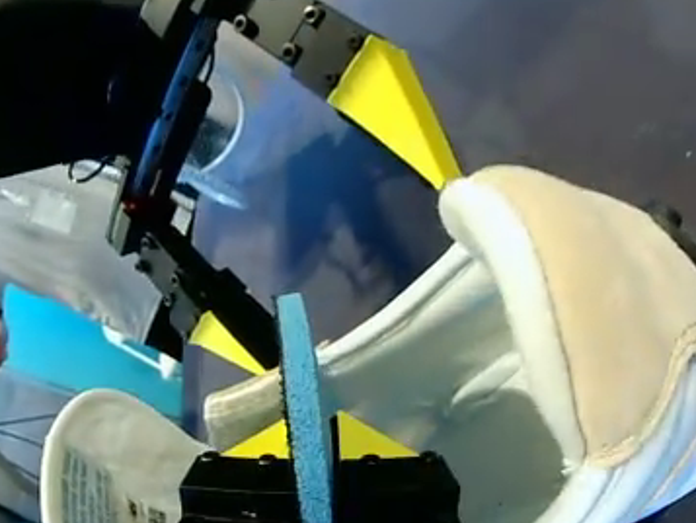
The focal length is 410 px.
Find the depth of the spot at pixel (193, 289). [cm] I'd estimate 14.4 cm.
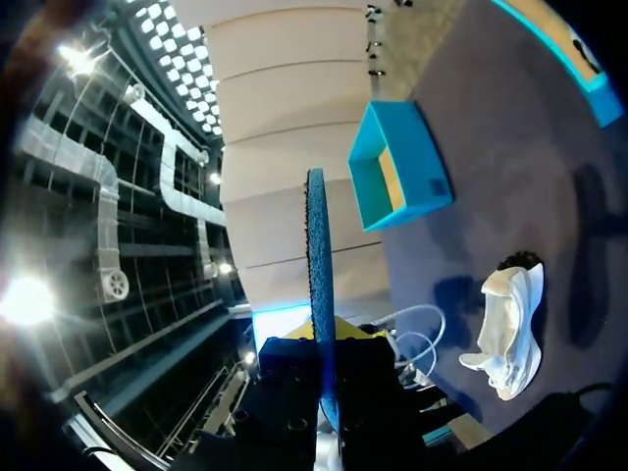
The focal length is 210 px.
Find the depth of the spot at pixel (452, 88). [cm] I'd estimate 29.5 cm.
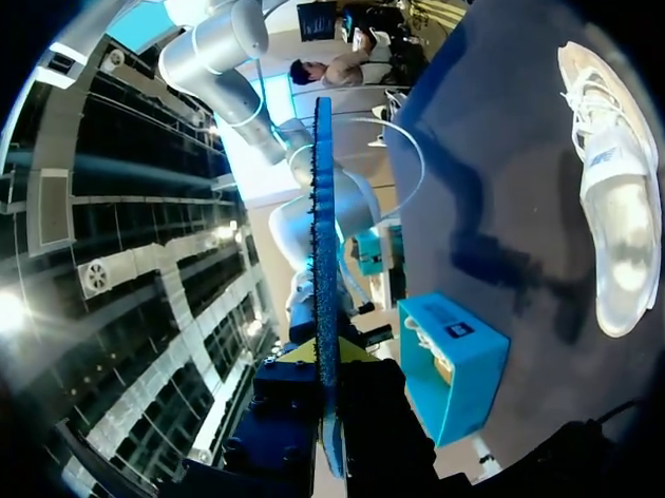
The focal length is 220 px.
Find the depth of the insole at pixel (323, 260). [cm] I'd estimate 8.0 cm.
